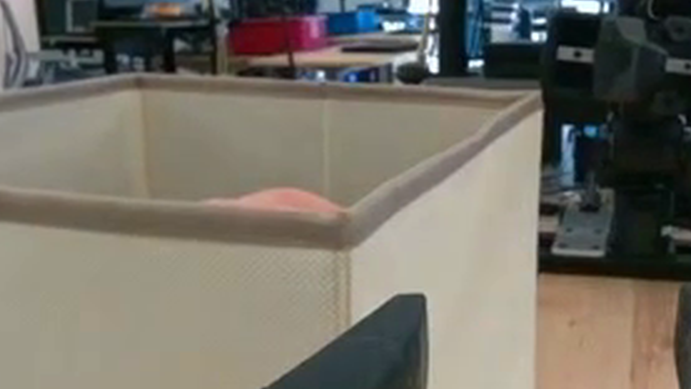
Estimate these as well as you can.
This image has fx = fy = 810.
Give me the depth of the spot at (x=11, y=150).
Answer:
47.9 centimetres
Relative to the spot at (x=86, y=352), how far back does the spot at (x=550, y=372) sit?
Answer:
31.2 centimetres
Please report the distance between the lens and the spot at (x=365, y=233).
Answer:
23.3 centimetres
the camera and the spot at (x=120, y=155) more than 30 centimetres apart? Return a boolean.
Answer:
true
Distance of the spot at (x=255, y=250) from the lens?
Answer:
23.0 centimetres
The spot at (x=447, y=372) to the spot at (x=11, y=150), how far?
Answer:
28.8 centimetres
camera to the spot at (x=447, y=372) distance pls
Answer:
31.9 centimetres
